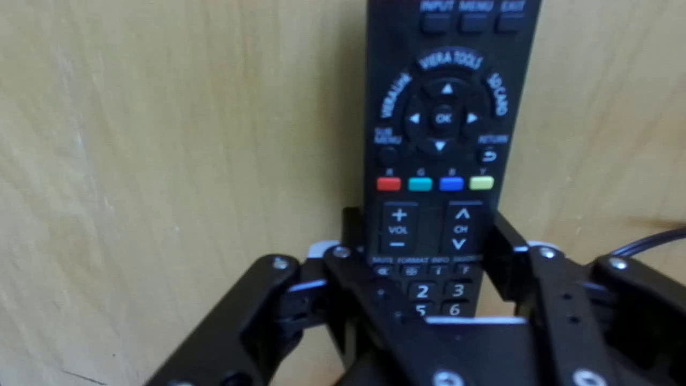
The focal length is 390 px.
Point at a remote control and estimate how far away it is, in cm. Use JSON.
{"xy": [448, 47], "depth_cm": 11.5}
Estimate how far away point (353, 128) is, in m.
0.156
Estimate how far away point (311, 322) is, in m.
0.119
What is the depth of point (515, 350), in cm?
8.7
